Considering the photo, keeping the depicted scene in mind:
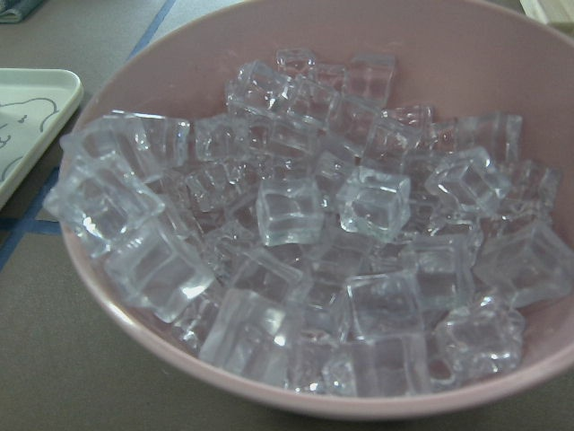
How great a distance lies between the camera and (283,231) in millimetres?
168

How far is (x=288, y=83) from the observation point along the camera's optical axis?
0.205 meters

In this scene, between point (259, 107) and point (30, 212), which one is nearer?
point (259, 107)

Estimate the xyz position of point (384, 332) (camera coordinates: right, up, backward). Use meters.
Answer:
(0.031, -0.037, -0.135)

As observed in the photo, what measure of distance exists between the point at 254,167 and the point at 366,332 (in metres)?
0.094

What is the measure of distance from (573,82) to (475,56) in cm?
4.8

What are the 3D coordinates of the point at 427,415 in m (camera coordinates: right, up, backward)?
(0.029, -0.041, -0.087)

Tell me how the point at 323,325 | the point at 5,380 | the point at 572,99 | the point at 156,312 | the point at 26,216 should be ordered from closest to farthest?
the point at 156,312
the point at 323,325
the point at 572,99
the point at 5,380
the point at 26,216

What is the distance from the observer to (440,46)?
209 mm

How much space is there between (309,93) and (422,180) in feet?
0.234

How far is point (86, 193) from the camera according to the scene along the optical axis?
128 mm

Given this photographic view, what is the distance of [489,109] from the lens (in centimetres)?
20.4

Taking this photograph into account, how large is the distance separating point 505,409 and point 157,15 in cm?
42.9

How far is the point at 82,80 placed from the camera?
351 millimetres

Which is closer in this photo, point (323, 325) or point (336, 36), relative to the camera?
point (323, 325)

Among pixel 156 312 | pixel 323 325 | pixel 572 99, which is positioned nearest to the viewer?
pixel 156 312

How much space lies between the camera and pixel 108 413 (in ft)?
0.604

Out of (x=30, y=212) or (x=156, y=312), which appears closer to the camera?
(x=156, y=312)

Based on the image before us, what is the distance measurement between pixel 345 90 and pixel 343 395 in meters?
0.156

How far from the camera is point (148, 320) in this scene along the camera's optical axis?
11.3 cm

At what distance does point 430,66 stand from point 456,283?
12.2 centimetres

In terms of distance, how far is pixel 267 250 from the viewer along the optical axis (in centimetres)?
16.7

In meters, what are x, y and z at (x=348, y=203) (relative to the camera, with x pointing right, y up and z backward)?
(0.025, 0.006, -0.173)
